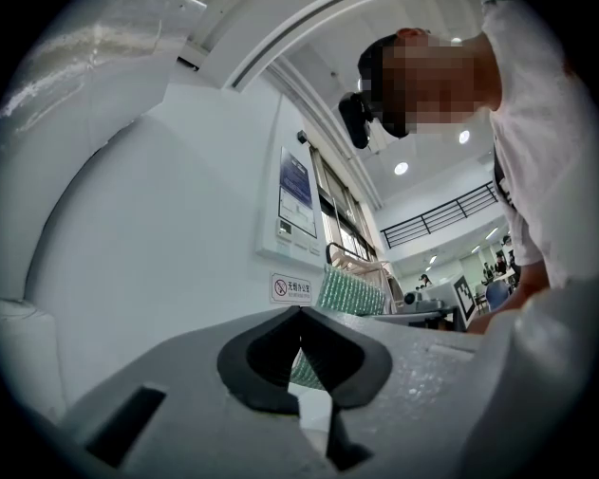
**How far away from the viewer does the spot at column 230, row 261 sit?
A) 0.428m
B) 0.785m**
A) 0.428m

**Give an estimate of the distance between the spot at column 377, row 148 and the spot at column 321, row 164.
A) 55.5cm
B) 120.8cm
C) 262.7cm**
C) 262.7cm

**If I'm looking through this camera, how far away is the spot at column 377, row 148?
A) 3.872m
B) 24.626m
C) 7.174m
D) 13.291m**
A) 3.872m

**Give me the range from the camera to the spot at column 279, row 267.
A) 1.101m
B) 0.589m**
B) 0.589m

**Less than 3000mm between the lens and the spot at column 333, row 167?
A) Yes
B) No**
B) No

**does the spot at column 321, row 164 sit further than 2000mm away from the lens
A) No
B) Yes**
B) Yes

